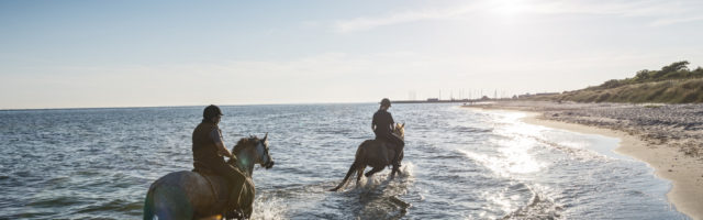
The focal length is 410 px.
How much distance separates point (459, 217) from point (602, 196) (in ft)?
12.4

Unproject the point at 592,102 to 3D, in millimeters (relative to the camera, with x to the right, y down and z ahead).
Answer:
(41528, -1230, 70750)

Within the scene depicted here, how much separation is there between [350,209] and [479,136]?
70.5ft

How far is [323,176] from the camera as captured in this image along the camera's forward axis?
15.5 m

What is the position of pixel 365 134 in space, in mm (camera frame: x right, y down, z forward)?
(1243, 2237, 37188)

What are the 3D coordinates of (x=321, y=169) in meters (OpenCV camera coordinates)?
(-1.26, 2.49, 17.09)

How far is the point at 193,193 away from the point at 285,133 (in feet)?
115

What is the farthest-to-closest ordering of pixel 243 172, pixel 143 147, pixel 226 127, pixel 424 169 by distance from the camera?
pixel 226 127 > pixel 143 147 > pixel 424 169 > pixel 243 172

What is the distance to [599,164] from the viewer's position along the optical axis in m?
14.8

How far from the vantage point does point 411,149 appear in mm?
23906

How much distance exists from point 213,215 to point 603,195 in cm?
914

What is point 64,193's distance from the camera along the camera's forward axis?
13.0 m

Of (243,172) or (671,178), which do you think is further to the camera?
(671,178)

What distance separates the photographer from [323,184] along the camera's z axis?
13.9 m

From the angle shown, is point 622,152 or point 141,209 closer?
point 141,209

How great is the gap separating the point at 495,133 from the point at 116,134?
3956cm

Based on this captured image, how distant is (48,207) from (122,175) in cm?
507

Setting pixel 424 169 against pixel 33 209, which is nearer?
pixel 33 209

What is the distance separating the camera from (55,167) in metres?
18.8

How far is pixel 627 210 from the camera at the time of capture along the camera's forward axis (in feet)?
28.0

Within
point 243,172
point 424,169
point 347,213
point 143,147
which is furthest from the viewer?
point 143,147

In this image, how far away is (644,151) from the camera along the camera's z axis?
16.6 metres

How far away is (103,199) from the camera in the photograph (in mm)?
12047
